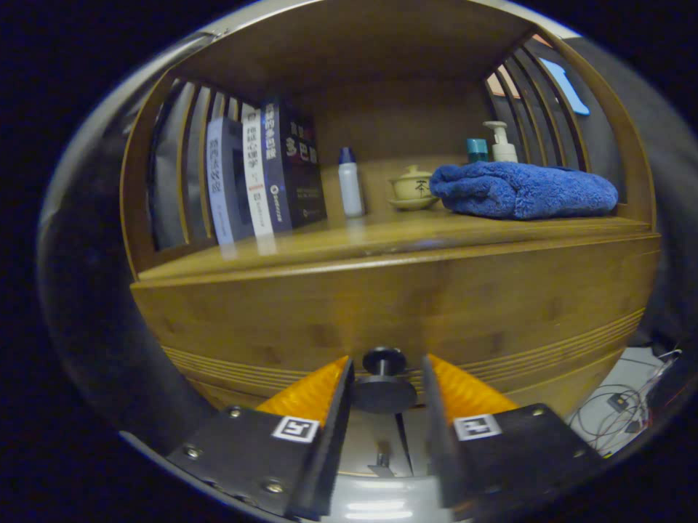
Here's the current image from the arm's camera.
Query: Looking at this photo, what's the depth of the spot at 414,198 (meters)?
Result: Depth: 0.342 meters.
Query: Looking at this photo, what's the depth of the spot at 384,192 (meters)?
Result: That's 0.456 meters.
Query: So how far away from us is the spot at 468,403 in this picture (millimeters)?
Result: Estimated at 74 millimeters.
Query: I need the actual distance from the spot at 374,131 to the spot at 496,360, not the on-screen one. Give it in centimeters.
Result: I'd say 49.0 centimeters.
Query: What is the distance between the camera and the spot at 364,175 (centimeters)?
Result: The camera is 45.3 centimeters from the spot at 364,175.
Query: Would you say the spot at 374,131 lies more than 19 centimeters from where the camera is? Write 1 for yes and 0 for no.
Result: 1
